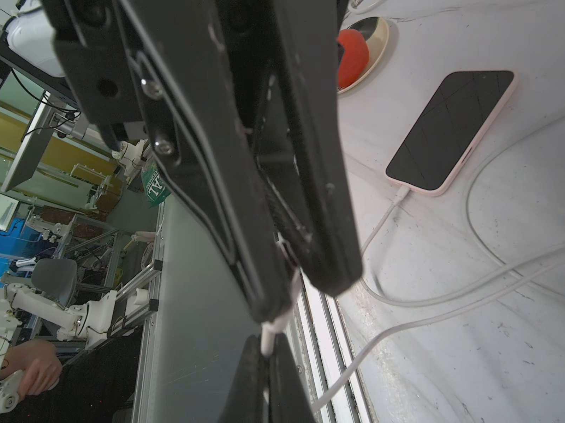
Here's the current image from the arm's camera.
<question>At what distance from the camera does the plugged phone @ (450, 131) appear, in cm? Number only.</question>
<answer>30.0</answer>
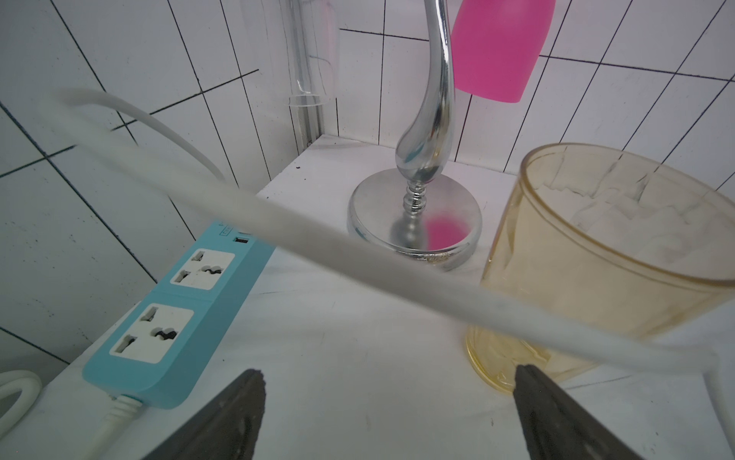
<question>At what distance from the camera does the spot at pixel (281, 405) appear, in cm? Number only.</question>
<answer>16.2</answer>
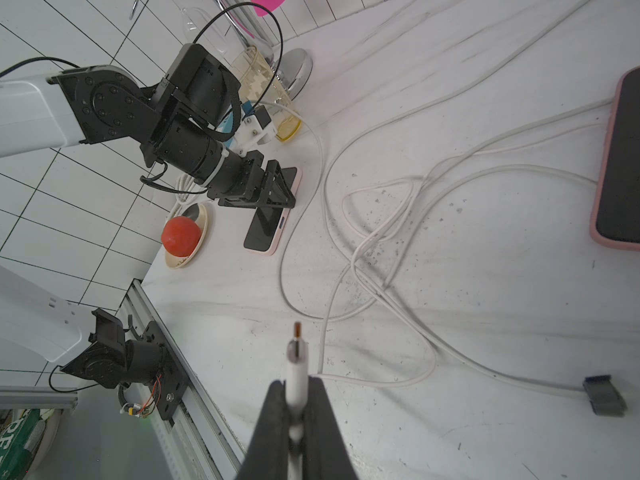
<question>At what distance from the camera does the tomato @ (181, 237) appear, in cm? Number only.</question>
<answer>52.8</answer>
